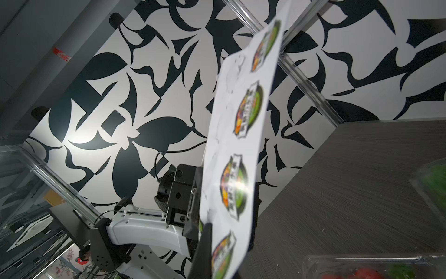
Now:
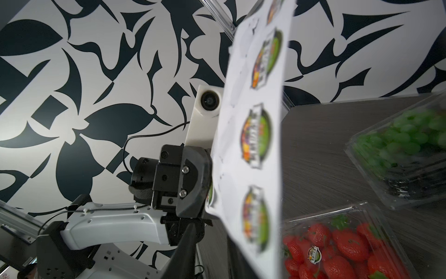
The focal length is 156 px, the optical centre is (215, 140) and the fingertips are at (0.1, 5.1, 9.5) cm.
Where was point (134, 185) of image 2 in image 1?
[159, 196]
